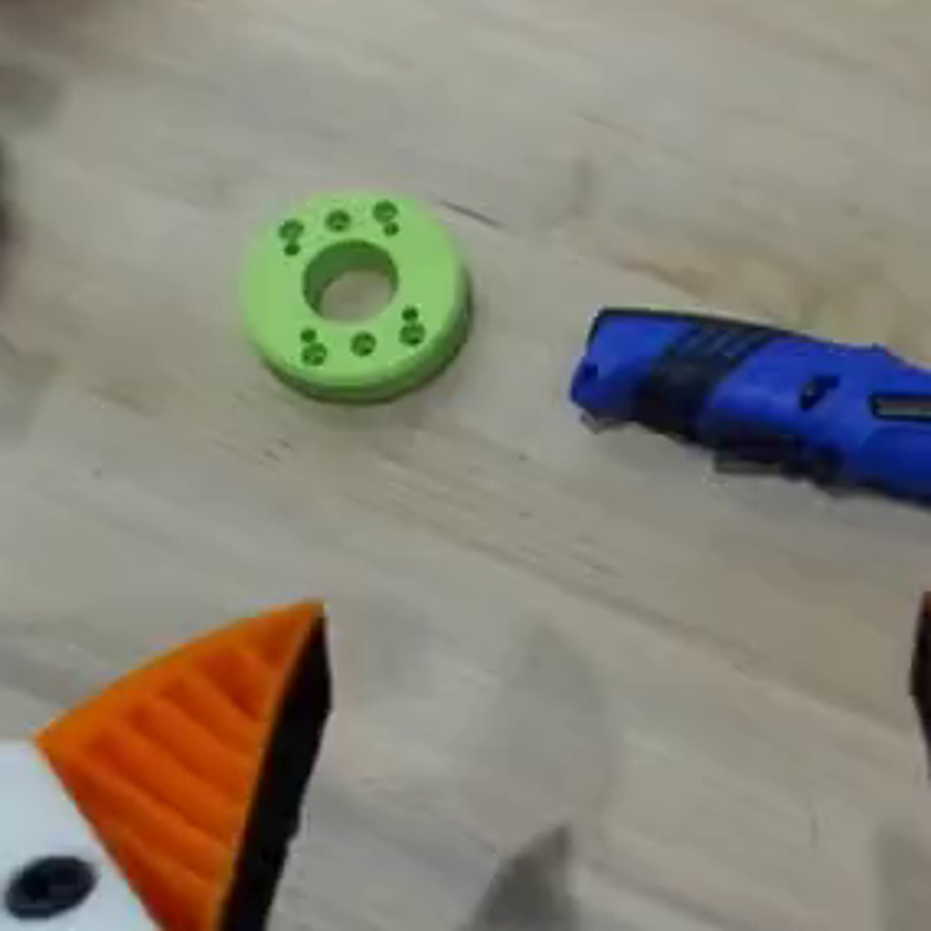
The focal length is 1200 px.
Q1. How wide is the lime-green disc seen at [364, 360], for grasping purposes, in centimetres?
A1. 8.8

Q2. how far away is the blue screwdriver seen at [801, 403] from the camera in this shot
Measure in centimetres.
A2. 43.2

